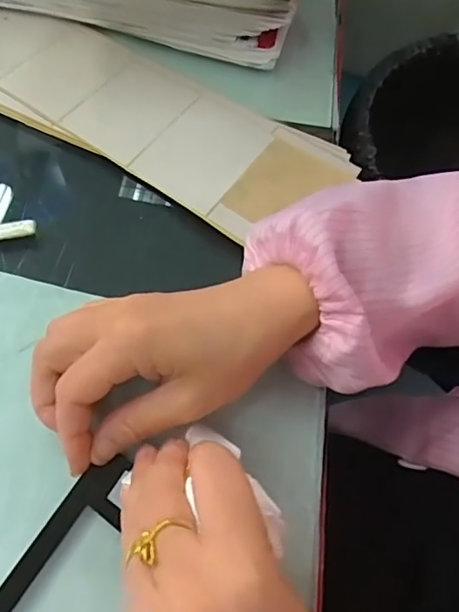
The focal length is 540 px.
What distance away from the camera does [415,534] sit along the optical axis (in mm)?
459

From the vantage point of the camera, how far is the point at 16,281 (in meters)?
0.323

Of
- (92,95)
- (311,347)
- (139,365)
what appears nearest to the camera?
(139,365)

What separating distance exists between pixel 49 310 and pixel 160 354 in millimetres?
106

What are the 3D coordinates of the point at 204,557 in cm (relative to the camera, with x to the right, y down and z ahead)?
(-1.0, 8.6, 20.5)

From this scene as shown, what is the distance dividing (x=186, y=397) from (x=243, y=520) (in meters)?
0.063

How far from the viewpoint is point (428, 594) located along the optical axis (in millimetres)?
447

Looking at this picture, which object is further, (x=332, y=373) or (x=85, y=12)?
(x=85, y=12)

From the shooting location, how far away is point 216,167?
379mm

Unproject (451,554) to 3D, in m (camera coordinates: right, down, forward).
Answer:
(0.154, 0.173, 0.451)

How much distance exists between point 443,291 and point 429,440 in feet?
0.407

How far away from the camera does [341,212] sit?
291mm

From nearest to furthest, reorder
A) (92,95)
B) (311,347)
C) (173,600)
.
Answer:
1. (173,600)
2. (311,347)
3. (92,95)

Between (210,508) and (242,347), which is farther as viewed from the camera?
(242,347)

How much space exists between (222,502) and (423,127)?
3.250 ft

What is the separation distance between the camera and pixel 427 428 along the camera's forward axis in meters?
0.388

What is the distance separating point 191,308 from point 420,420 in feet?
0.683

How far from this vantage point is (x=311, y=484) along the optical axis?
0.304 m

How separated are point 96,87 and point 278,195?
6.48 inches

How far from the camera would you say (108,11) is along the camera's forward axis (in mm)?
410

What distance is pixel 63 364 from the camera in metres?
0.267

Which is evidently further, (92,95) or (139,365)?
(92,95)

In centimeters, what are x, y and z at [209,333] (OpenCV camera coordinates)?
(-1.0, 1.2, 25.6)
